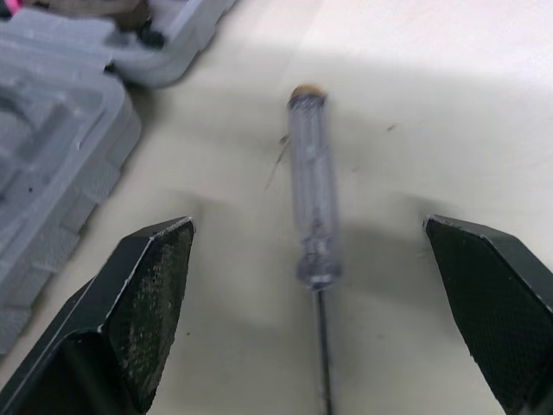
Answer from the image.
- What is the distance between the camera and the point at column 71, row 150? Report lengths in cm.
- 11.0 centimeters
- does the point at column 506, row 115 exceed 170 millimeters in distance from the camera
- no
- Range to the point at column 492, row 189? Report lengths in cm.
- 11.4 centimeters
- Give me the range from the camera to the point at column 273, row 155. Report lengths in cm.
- 12.7 centimeters
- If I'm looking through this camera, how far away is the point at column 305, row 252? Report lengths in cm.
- 10.5 centimeters
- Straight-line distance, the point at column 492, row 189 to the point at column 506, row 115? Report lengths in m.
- 0.033 meters
